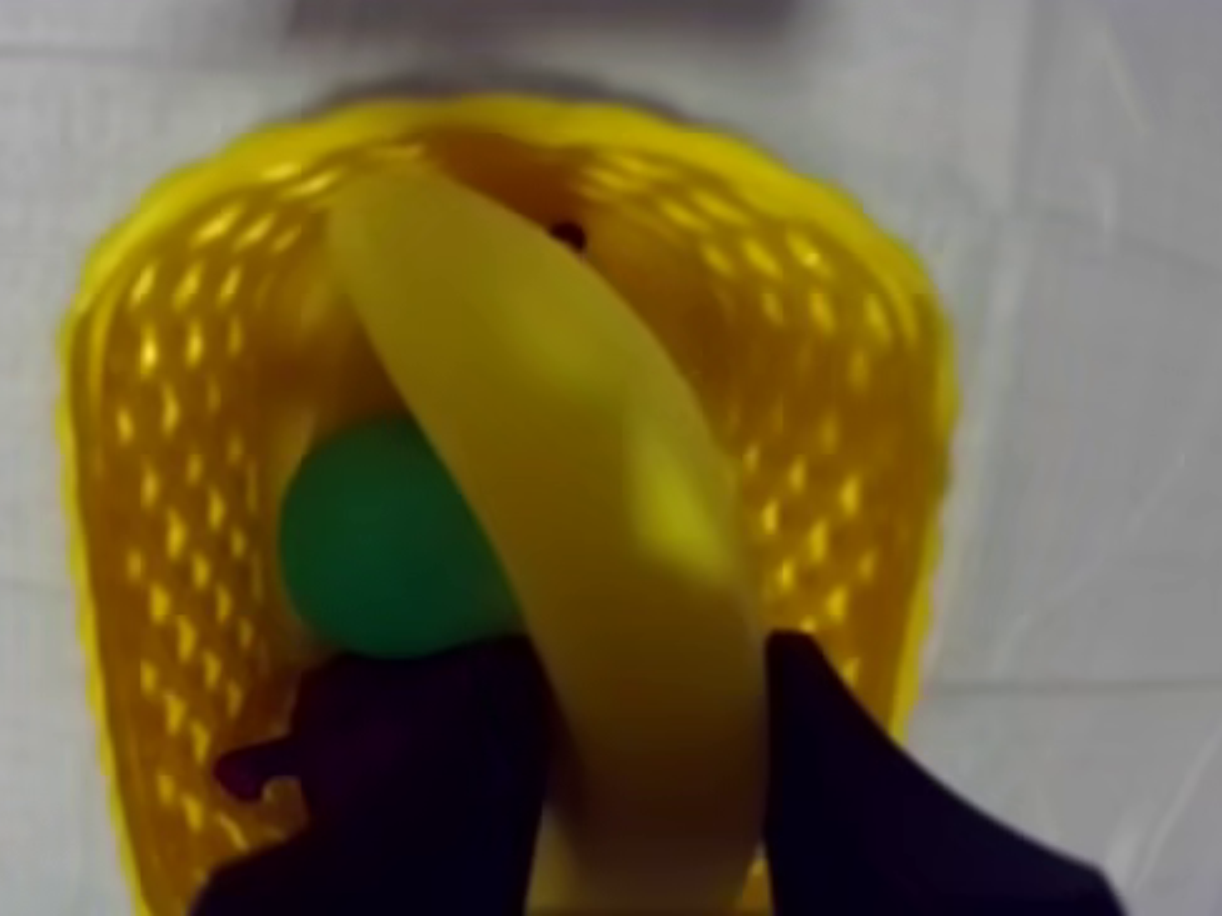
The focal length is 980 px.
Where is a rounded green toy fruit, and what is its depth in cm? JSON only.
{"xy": [385, 555], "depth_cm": 21.8}
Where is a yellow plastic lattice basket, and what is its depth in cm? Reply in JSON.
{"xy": [146, 375], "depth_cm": 17.4}
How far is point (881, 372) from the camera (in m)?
0.221
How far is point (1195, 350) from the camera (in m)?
0.333
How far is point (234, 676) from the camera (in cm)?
21.7
